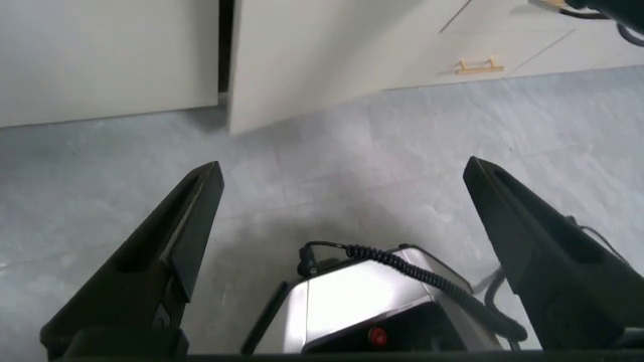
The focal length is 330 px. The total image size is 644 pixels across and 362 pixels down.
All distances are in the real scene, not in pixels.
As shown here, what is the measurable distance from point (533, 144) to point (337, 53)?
787 millimetres

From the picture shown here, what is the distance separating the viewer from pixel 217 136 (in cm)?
73.1

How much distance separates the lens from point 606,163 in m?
1.106

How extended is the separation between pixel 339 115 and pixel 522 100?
0.661m

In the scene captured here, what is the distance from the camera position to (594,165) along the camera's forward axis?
108.5cm

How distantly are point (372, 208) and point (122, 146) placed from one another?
0.577 metres

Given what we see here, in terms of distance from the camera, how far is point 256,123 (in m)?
0.744

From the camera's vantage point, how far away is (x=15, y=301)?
566 millimetres

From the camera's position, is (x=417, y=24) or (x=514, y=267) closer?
(x=514, y=267)

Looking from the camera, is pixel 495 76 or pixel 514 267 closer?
pixel 514 267

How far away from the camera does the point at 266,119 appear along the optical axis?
742 millimetres

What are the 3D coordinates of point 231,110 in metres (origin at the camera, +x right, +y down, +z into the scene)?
(-0.180, -0.150, 0.651)

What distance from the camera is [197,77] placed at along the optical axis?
0.543m

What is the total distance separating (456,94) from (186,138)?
781 mm

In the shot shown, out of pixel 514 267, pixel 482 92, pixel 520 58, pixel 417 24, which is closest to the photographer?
pixel 514 267

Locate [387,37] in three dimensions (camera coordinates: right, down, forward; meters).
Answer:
(0.121, -0.268, 0.588)

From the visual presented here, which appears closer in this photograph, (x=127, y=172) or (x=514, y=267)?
(x=514, y=267)

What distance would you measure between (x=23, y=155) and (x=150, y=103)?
27.5cm

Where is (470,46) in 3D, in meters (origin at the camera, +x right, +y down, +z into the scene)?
(0.337, -0.312, 0.725)

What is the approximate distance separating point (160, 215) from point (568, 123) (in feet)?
4.419

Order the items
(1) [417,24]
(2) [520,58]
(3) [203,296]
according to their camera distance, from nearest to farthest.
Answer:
(1) [417,24] < (3) [203,296] < (2) [520,58]

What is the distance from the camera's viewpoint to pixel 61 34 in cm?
37.4

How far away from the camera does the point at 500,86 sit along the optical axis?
3.429 feet
